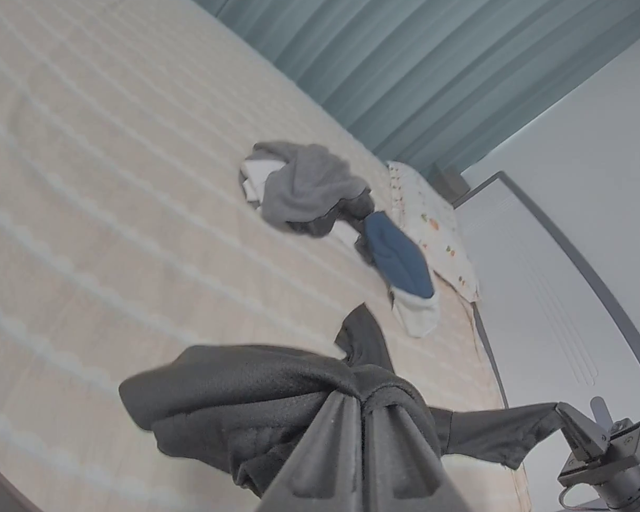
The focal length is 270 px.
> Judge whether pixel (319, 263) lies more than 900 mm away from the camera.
no
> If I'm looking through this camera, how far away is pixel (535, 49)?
983 mm
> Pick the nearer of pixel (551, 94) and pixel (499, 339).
pixel (499, 339)
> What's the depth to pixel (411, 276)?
548 mm
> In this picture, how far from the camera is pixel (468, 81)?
1212 mm
